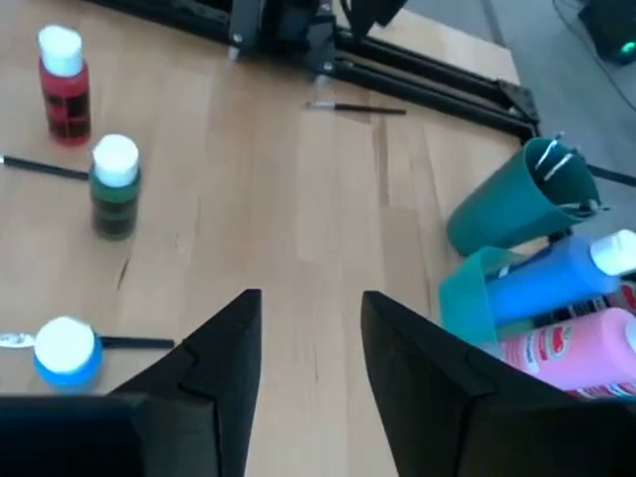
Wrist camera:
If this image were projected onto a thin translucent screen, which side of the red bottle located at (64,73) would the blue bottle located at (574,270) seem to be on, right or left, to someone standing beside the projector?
right
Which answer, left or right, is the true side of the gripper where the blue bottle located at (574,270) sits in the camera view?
right
